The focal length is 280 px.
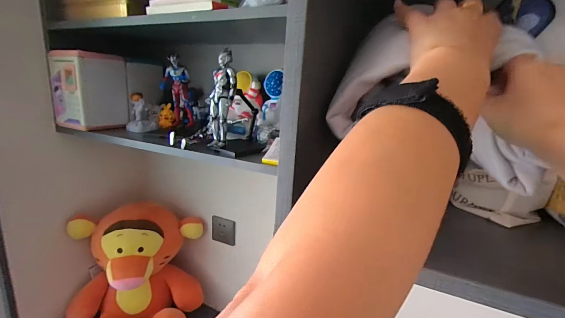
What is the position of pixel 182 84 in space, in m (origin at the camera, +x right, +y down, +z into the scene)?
(-0.238, -0.178, 0.665)

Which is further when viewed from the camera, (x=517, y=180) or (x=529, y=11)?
(x=529, y=11)

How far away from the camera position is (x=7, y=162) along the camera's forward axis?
0.599m

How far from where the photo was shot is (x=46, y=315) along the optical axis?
2.650 feet

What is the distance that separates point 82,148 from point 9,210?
24.6cm

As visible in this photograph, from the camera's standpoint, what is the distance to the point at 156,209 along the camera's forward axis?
0.864 m

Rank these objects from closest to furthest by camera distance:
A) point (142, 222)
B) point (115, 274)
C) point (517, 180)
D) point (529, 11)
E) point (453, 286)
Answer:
point (453, 286) < point (517, 180) < point (529, 11) < point (115, 274) < point (142, 222)

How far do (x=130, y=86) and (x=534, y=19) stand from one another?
77.7 cm

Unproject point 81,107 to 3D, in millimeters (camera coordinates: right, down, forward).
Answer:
(-458, -118, 637)

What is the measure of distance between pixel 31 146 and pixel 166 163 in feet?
1.511

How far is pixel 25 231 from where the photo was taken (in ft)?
2.277

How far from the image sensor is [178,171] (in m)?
1.173

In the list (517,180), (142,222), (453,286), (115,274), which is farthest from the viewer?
(142,222)

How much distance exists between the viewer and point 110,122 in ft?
2.257

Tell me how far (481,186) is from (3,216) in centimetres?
89.3

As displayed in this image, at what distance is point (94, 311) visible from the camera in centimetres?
74.0

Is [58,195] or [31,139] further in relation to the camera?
[58,195]

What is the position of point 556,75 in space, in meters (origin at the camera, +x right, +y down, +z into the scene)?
(0.206, -0.063, 0.209)

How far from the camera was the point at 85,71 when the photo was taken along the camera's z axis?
2.038 ft

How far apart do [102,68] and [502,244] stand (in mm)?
813

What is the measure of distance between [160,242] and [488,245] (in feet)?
2.451

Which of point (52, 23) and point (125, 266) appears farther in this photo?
point (125, 266)

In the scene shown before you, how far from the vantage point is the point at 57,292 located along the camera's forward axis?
827mm
